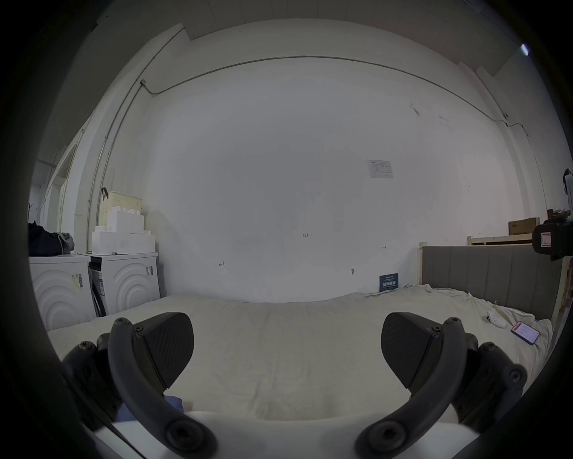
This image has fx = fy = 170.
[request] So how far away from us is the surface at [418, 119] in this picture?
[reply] 4.0 feet
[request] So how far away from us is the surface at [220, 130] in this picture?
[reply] 4.4 feet
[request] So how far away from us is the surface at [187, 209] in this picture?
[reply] 4.2 feet
